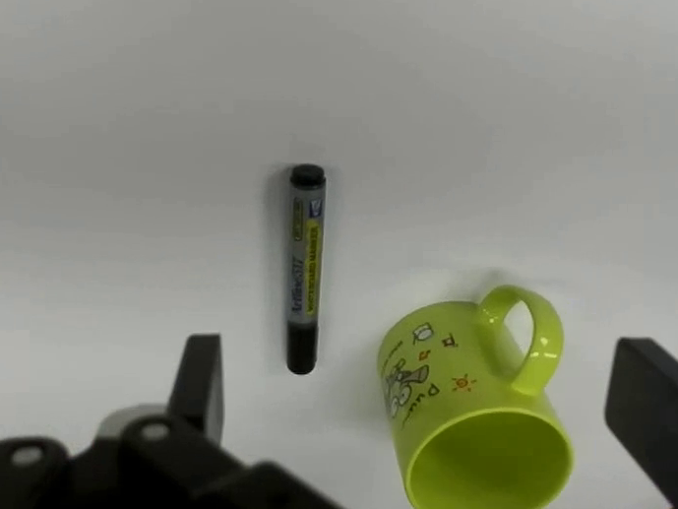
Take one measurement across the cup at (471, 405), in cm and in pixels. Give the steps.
Real span ~ 8.2 cm
Edge pixels: (387, 412), (546, 399)
Span in the image = sqrt((546 - 387)**2 + (412 - 399)**2) = 160 px
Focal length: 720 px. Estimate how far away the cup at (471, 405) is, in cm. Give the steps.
Depth = focal length * real span / span in the image = 720 * 8.2 / 160 = 36.9 cm
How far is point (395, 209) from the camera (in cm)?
39.0
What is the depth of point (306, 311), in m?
0.402
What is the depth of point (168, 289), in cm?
41.1
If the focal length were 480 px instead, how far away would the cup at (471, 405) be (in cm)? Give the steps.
Depth = focal length * real span / span in the image = 480 * 8.2 / 160 = 24.6 cm
